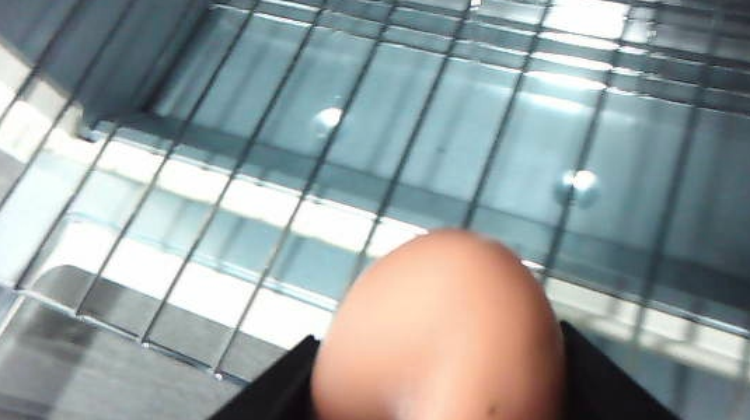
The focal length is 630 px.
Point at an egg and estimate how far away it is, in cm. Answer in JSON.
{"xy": [439, 370], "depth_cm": 9.2}
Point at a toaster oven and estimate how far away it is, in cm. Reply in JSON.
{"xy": [258, 73], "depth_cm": 27.3}
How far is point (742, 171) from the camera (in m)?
0.214
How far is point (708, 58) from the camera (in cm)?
23.3
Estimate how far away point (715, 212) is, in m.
0.209
